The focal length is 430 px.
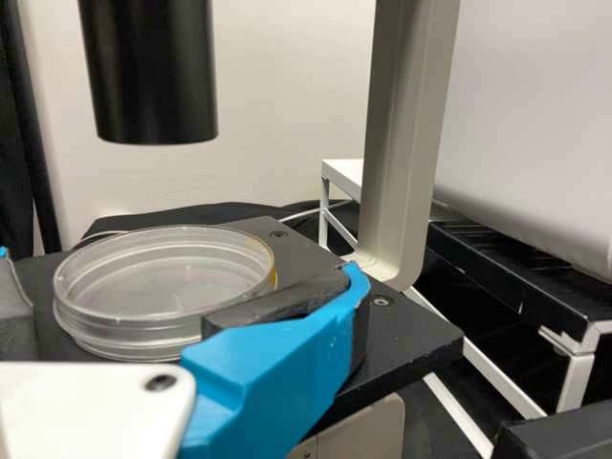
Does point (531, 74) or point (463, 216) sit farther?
point (463, 216)

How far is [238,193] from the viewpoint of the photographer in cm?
89.0

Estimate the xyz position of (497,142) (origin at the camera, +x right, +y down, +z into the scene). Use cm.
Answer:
(14.6, -6.2, 32.3)

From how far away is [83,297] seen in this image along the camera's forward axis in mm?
163

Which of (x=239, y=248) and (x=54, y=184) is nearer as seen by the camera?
(x=239, y=248)

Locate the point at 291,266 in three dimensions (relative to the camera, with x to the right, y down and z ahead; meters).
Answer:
(-0.006, 0.022, 0.239)

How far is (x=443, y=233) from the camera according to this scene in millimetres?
373

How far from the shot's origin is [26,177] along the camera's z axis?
2.372 feet

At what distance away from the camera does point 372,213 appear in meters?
0.263

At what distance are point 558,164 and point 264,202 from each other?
2.229 ft

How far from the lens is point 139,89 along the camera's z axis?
0.141m

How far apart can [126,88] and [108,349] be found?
9.1 cm

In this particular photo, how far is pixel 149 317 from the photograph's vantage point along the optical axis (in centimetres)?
15.1

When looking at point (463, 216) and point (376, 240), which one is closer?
point (376, 240)

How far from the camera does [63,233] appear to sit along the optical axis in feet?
2.638

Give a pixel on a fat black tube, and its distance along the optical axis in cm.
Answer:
(152, 76), 14.0 cm

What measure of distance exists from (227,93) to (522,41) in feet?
2.014

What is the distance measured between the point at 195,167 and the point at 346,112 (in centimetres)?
33.2
